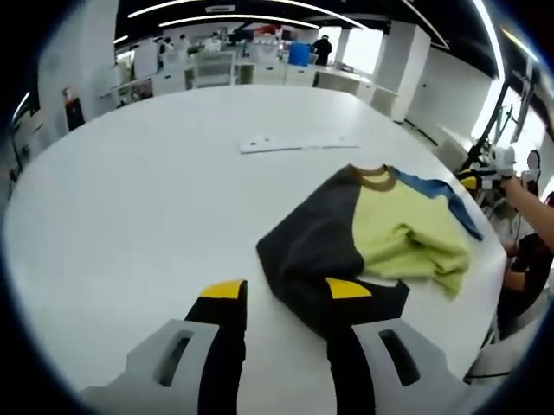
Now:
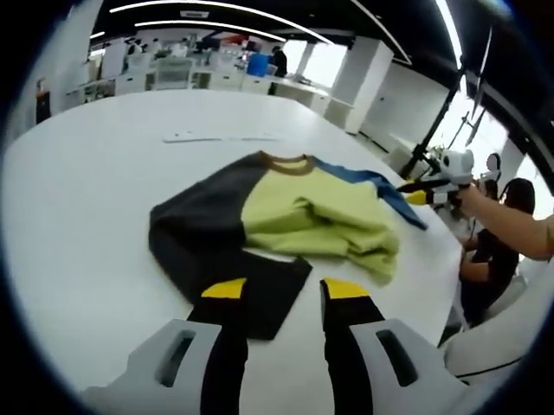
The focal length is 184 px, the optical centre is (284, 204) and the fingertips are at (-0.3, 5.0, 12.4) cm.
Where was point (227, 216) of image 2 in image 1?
[343, 247]
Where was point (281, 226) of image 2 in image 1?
[388, 254]
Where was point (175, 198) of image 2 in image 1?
[284, 228]
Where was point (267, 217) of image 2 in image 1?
[380, 247]
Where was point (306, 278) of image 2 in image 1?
[405, 300]
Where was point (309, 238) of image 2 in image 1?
[406, 261]
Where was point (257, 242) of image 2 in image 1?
[370, 271]
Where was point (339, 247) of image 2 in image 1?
[428, 270]
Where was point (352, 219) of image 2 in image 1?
[441, 244]
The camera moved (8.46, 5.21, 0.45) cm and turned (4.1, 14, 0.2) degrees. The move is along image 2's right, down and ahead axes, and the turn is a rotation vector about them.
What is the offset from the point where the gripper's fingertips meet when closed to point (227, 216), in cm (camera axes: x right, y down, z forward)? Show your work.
In image 1: (343, 247)
Lens distortion: too large to triangulate
Depth ≈ 20.8 cm
Right of the camera ≈ -6.7 cm
Down from the camera ≈ 1.4 cm
Offset = (right, down, depth) − fingertips = (-6.7, 1.4, 20.8) − (-0.3, 5.0, 12.4) = (-6.4, -3.6, 8.4) cm
Is that point where the fingertips would close? no
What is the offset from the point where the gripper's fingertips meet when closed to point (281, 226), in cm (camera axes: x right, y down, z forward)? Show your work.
In image 1: (388, 254)
Lens distortion: too large to triangulate
Depth ≈ 21.8 cm
Right of the camera = (x − centre x) × depth ÷ focal length = (281 − 284) × 21.8 ÷ 184 = -0.4 cm
Down from the camera = (y − centre y) × depth ÷ focal length = (226 − 204) × 21.8 ÷ 184 = 2.6 cm
Offset = (right, down, depth) − fingertips = (-0.4, 2.6, 21.8) − (-0.3, 5.0, 12.4) = (-0.1, -2.4, 9.4) cm
Is that point where the fingertips would close? no
